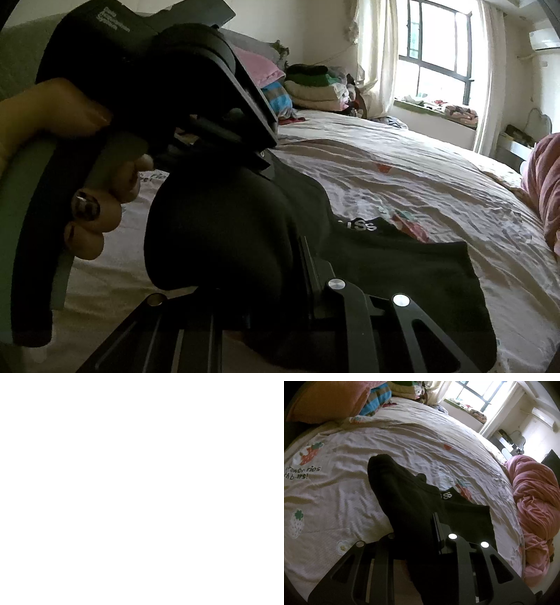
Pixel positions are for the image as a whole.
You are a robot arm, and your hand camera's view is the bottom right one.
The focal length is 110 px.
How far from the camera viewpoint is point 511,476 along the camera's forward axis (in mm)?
730

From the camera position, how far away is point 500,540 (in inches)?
11.98

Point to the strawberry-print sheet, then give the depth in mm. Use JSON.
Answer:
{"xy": [404, 439], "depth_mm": 393}

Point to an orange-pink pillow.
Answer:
[327,400]

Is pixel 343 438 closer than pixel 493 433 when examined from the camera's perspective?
Yes

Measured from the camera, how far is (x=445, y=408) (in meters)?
1.907

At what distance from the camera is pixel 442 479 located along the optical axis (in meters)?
0.363

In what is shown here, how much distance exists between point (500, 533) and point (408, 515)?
44.2 centimetres

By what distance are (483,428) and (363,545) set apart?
10.101ft

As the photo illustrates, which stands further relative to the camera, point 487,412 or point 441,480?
point 487,412

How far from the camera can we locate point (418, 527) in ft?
0.274

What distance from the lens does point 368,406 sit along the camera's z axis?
1.126 feet

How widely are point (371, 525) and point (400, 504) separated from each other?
0.154 meters

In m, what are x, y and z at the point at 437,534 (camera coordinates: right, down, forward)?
(0.013, 0.035, 0.079)

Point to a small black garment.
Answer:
(404, 498)

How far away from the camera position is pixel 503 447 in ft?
6.079

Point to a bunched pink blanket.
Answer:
[534,501]

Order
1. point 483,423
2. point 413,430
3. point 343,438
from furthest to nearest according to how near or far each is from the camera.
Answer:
point 483,423
point 413,430
point 343,438

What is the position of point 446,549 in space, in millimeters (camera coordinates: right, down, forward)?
(18, 42, 67)

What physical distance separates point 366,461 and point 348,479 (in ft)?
0.257

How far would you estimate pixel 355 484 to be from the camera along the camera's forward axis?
226 millimetres
